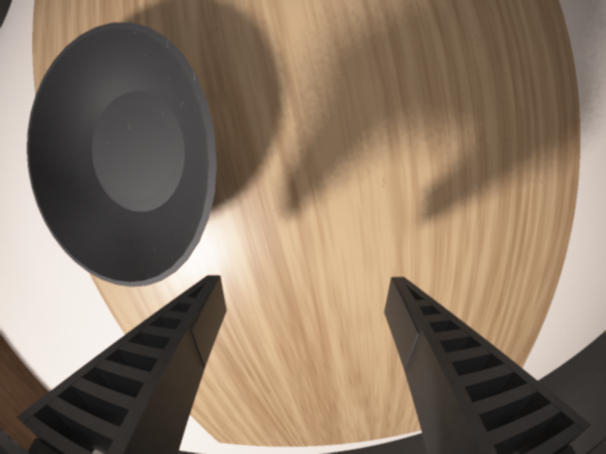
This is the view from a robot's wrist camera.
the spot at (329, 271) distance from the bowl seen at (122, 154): 136 mm
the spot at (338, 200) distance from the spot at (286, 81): 63 mm
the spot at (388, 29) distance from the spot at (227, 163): 104 mm
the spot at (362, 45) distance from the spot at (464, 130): 67 mm
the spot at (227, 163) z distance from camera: 126 mm
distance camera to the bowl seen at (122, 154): 121 mm
